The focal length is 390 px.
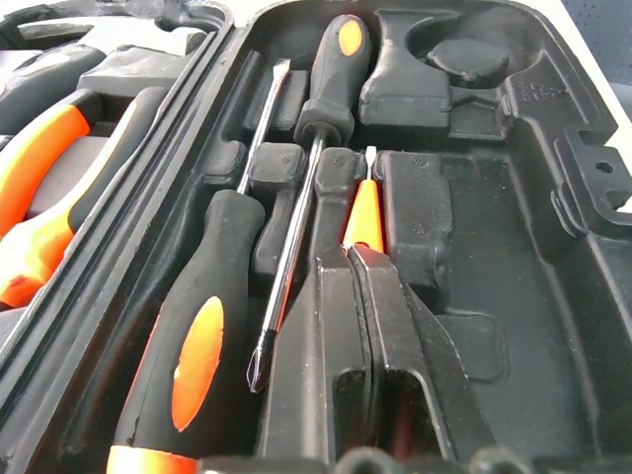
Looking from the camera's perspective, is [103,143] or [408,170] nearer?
[408,170]

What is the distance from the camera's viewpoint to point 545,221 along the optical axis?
0.122 meters

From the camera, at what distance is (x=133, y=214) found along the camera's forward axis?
113 millimetres

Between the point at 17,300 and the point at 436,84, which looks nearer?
the point at 17,300

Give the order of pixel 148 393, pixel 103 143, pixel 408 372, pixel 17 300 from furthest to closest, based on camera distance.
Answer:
pixel 103 143, pixel 17 300, pixel 148 393, pixel 408 372

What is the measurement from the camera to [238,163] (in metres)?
0.135

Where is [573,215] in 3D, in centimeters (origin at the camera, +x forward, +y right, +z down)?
(11.1, 7.4, -0.7)

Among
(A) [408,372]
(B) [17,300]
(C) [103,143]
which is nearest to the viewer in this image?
(A) [408,372]

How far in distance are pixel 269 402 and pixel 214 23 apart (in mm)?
209

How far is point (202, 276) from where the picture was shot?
0.102 m

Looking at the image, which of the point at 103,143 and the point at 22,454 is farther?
the point at 103,143

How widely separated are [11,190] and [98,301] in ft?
0.223

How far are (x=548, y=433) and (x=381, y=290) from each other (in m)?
0.061

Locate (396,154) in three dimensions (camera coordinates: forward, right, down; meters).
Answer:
(0.130, 0.027, -0.028)

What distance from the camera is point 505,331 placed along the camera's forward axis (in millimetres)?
108

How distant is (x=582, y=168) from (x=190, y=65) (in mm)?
151

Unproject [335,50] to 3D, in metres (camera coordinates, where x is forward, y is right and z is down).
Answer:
(0.169, 0.008, -0.082)

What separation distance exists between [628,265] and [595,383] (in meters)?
0.031

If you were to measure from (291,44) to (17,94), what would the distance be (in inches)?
4.97

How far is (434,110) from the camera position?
0.149 meters

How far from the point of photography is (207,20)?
0.208 meters

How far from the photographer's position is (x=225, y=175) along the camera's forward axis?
13.2cm

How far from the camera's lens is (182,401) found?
0.267 ft
